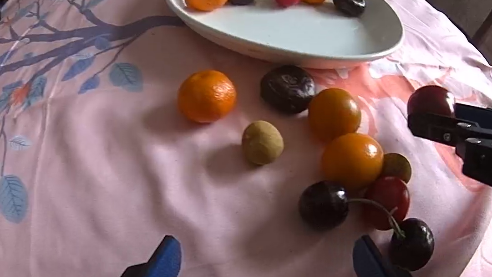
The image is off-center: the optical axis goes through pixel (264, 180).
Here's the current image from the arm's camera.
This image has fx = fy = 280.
Please provide the camera-relative position of the dark cherry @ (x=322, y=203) as an (x, y, z) triple in centimeters, using the convention x right, y down, z forward. Answer: (2.9, 2.0, 14.1)
